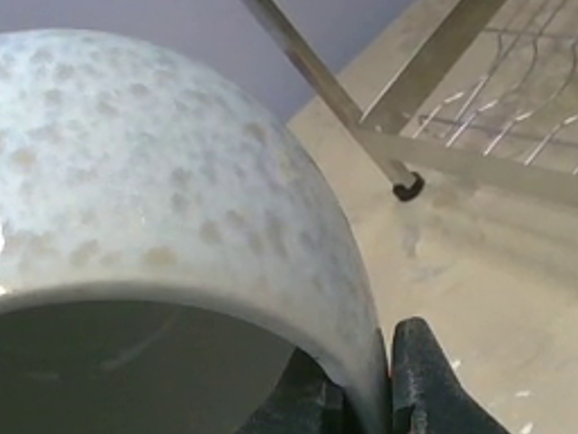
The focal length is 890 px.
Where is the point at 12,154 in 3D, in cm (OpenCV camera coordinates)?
(-3.2, -0.7, 10.7)

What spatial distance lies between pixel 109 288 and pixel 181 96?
0.114 feet

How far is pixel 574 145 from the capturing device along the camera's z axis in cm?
55.0

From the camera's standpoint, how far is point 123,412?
165mm

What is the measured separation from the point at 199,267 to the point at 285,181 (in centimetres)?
2.4

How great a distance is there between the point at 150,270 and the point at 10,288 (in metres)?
0.015

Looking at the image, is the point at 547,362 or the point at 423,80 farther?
the point at 423,80

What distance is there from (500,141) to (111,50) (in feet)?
1.675

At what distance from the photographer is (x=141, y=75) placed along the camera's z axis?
0.401 ft

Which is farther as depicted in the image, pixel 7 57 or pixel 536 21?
pixel 536 21

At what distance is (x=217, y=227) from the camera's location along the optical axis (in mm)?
108

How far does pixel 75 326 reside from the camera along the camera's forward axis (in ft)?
0.546

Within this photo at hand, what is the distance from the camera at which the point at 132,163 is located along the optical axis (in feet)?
0.358

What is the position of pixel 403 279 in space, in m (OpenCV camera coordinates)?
(0.076, 0.041, 0.582)

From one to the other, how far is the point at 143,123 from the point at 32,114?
0.043 feet

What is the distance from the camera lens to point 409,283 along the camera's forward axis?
1.877 feet

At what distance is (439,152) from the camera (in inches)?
21.72

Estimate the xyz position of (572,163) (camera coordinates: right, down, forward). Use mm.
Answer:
(176, -33, 539)

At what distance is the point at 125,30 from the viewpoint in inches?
32.04

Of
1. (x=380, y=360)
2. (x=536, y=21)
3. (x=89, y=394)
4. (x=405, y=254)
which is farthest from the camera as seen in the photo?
(x=536, y=21)

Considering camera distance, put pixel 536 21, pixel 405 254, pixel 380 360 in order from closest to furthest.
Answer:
pixel 380 360 → pixel 405 254 → pixel 536 21

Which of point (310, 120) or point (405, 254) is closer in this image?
point (405, 254)

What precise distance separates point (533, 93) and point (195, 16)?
0.347 m
